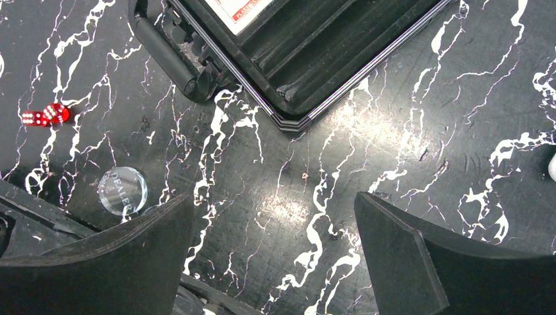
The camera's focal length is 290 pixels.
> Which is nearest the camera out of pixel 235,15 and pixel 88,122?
Pixel 235,15.
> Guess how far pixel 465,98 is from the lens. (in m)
0.279 m.
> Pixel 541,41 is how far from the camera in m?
0.267 m.
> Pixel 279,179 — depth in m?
0.311 m.
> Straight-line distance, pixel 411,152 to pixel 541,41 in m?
0.154 m.
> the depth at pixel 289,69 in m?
0.283 m.
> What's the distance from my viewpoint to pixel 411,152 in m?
0.289 m.
